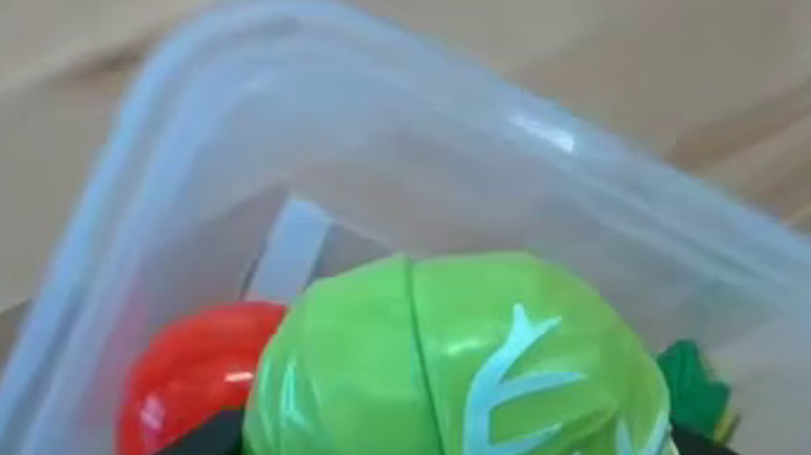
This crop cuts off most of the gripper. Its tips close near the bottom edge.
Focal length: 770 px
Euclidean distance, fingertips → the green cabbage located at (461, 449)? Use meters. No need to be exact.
0.03 m
